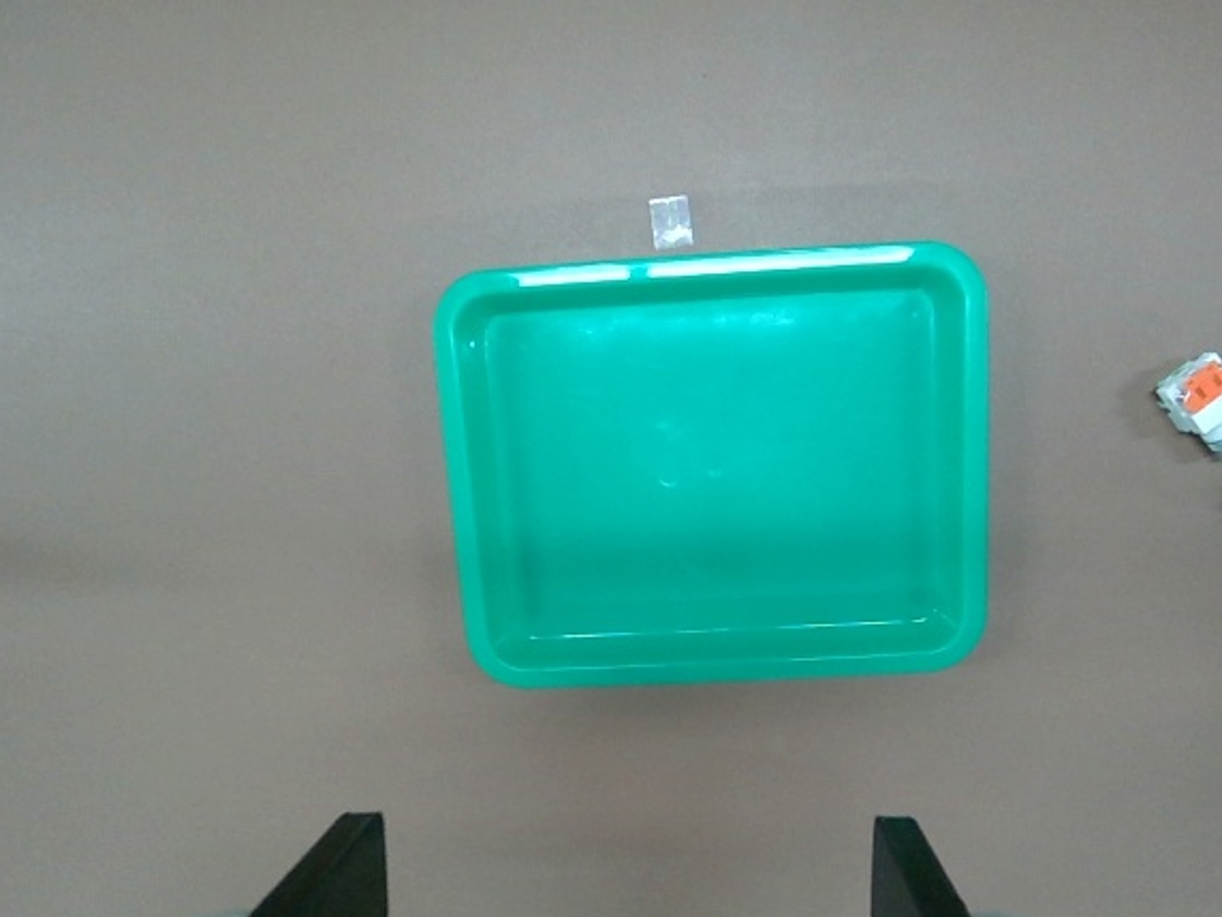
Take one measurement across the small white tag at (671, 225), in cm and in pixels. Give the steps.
True size ≈ 3.2 cm
Edges: (667, 196), (675, 249)
Size in the image = √((675 − 667)² + (249 − 196)²) = 54 px
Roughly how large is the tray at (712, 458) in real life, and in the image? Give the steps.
True size ≈ 33.2 cm
Edges: (448, 484), (988, 453)
Size in the image = √((988 − 448)² + (484 − 453)²) = 541 px
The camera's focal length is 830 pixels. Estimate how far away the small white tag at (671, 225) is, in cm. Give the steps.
Depth = focal length × true size / size in the image = 830 × 3.2 / 54 = 49.2 cm
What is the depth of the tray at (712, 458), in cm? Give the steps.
Depth = focal length × true size / size in the image = 830 × 33.2 / 541 = 50.9 cm
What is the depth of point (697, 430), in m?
0.533
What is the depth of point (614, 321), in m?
0.522
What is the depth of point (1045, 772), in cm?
56.6
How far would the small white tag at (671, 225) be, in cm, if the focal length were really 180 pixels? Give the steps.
Depth = focal length × true size / size in the image = 180 × 3.2 / 54 = 10.7 cm
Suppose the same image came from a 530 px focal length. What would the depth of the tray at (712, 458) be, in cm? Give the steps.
Depth = focal length × true size / size in the image = 530 × 33.2 / 541 = 32.5 cm
